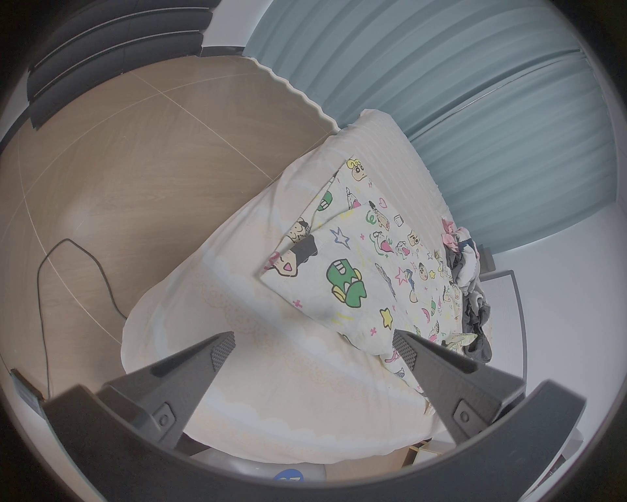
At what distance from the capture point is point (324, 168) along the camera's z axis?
25.3cm

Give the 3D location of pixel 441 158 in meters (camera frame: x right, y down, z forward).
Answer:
(1.066, -0.773, 1.083)

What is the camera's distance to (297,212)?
188mm

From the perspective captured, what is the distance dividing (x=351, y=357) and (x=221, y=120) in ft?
3.29

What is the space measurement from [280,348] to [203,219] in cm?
53.6

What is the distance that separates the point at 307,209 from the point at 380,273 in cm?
11.5

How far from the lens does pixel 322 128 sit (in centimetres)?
114.5

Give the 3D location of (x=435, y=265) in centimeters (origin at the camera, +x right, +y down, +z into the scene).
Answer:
(31.5, 3.7, 37.8)

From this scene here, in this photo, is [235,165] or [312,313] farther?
[235,165]

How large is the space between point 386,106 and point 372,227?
141.1 cm

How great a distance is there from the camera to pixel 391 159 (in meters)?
0.48

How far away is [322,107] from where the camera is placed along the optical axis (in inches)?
46.85

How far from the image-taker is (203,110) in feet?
1.92

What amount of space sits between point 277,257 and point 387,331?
130 millimetres

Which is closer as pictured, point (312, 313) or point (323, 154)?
point (312, 313)

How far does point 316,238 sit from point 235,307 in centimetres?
9.4

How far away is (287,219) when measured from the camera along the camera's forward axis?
179 mm

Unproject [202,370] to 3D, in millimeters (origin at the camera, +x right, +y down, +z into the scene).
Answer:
(-50, 53, 58)

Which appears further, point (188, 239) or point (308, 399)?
point (188, 239)

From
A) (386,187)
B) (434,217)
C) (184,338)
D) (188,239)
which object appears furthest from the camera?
(434,217)

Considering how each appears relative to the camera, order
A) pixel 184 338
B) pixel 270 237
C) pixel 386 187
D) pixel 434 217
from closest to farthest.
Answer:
pixel 184 338 → pixel 270 237 → pixel 386 187 → pixel 434 217

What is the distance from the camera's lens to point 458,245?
0.58 m

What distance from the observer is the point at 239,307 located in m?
0.12
